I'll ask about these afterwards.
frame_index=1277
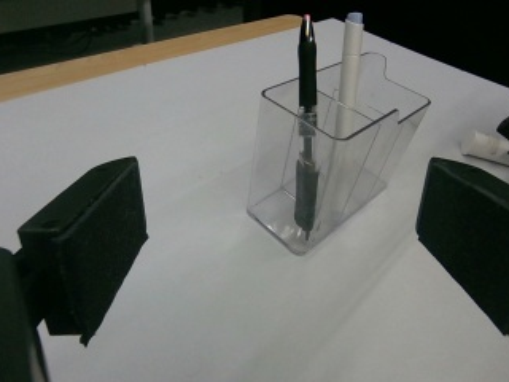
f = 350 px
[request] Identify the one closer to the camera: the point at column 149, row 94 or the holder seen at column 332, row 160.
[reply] holder seen at column 332, row 160
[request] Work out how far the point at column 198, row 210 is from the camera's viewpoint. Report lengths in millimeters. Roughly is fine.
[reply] 270
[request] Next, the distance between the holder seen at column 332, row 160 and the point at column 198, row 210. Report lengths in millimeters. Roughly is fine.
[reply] 123
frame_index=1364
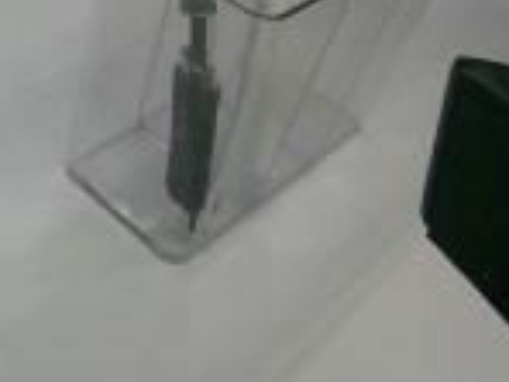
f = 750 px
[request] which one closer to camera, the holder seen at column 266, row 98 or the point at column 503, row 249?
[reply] point at column 503, row 249
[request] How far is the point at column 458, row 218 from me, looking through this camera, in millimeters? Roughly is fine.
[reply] 104
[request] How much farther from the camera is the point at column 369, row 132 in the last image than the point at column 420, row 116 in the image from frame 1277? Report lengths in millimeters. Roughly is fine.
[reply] 89
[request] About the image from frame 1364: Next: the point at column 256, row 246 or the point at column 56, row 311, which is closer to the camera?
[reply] point at column 56, row 311
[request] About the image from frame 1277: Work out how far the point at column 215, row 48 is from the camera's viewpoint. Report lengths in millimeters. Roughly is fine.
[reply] 496
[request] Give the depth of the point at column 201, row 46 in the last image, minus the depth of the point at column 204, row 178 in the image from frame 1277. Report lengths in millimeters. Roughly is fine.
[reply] -92
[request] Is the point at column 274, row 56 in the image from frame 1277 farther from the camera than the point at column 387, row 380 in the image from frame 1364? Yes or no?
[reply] yes
